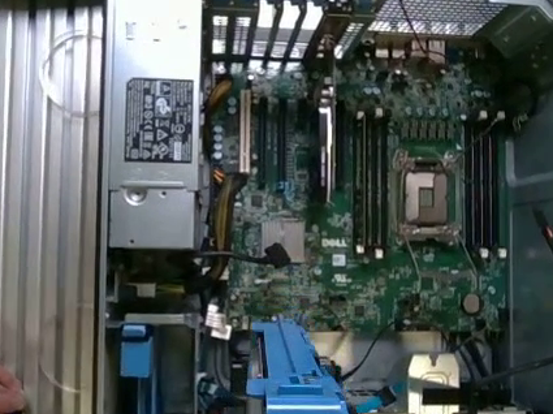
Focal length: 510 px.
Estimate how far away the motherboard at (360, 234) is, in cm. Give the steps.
True size ≈ 29.1 cm
Endpoints: (357, 62), (362, 332)
Size in the image = sqrt((362 - 357)^2 + (332 - 62)^2) = 270 px
Depth = focal length * true size / size in the image = 510 * 29.1 / 270 = 55.0 cm
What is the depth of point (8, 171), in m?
0.548
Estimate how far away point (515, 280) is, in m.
0.545
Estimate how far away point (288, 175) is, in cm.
54.3
